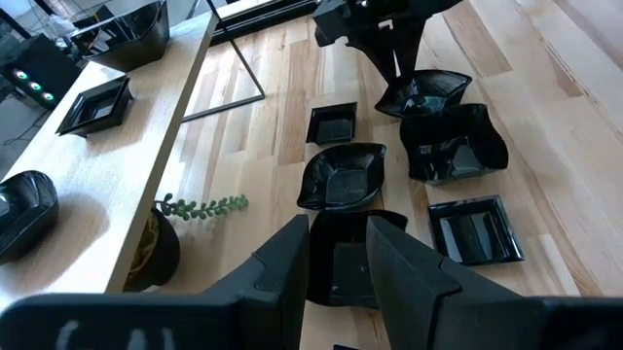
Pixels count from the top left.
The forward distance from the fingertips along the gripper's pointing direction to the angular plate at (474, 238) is 155 millimetres.
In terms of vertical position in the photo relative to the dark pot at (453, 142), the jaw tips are further down.
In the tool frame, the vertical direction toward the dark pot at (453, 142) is down.
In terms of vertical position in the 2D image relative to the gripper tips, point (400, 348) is further down.
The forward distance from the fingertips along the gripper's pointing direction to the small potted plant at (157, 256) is 189 millimetres.
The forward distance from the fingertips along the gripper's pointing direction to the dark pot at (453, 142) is 254 millimetres.
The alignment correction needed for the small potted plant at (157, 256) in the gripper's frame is 178 millimetres to the left and 138 millimetres down.
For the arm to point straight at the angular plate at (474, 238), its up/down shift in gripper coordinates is 95 millimetres down.
